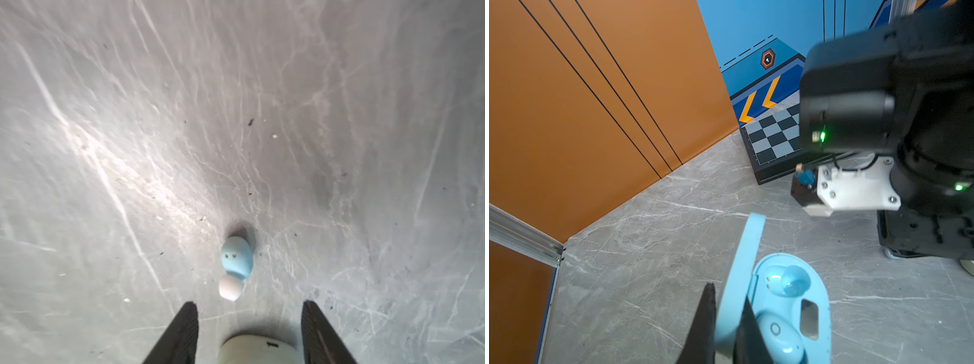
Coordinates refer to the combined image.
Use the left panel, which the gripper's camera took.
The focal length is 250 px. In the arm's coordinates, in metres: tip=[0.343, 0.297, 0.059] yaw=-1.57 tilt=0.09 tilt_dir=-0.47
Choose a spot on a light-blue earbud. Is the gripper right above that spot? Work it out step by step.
Light-blue earbud: pixel (236, 257)
Spot straight below the gripper: (244, 255)
Gap right in the picture ~ -0.004 m
Gap up in the picture ~ 0.000 m
Picture right, in the arm's axes = (cos(yaw), sin(yaw)) = (cos(-1.57), sin(-1.57)) = (0.001, -1.000)
Picture up, in the arm's axes = (-sin(yaw), cos(yaw)) = (1.000, 0.001)
Move = gap right * picture right + gap up * picture up = -0.004 * (0.001, -1.000) + 0.000 * (1.000, 0.001) = (0.000, 0.004) m
New position = tip + move = (0.343, 0.297) + (0.000, 0.004) = (0.343, 0.301) m
Distance to move = sqrt(0.000**2 + 0.004**2) = 0.004 m
Lined up (within 0.02 m)? 0.004 < 0.02, so yes
